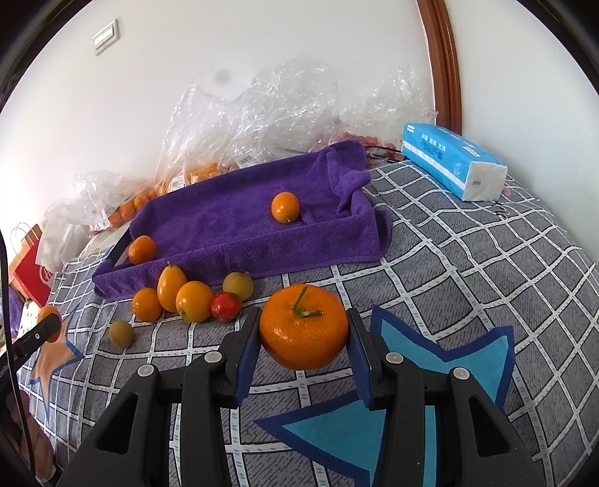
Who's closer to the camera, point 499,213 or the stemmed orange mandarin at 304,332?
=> The stemmed orange mandarin at 304,332
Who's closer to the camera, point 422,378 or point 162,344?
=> Point 422,378
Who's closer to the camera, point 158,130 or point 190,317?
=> Point 190,317
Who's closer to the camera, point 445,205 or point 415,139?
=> Point 445,205
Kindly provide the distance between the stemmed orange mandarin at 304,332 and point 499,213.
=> 260 mm
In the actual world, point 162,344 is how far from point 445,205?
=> 310 mm
